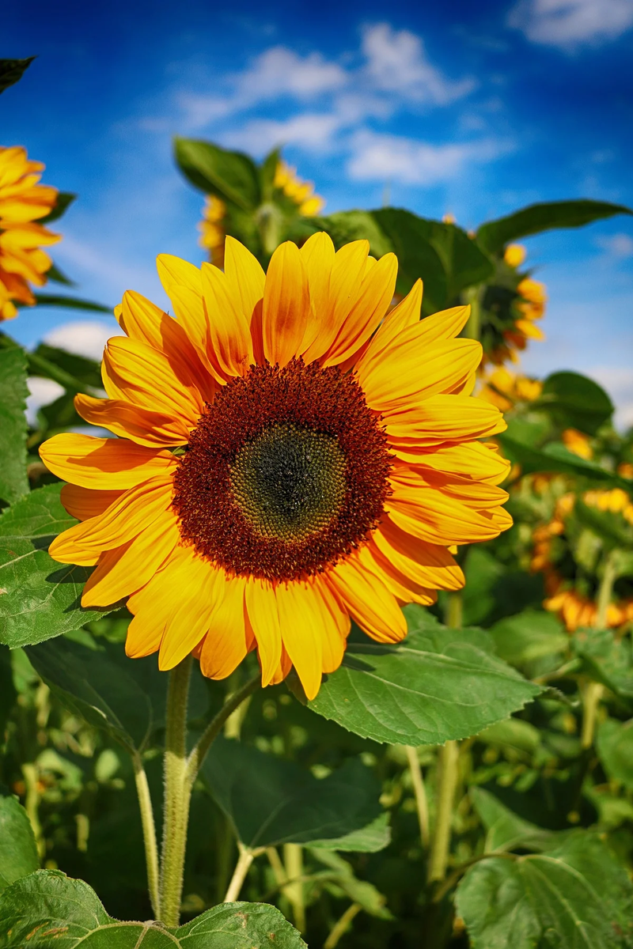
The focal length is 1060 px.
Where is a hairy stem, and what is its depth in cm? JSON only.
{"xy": [175, 794], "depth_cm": 38.5}
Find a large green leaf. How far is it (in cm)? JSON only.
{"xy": [422, 687], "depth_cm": 37.8}
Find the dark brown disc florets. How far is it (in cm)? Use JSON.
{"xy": [282, 471], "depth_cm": 38.3}
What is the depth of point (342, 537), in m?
0.386
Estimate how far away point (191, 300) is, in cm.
34.5
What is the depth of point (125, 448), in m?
0.354
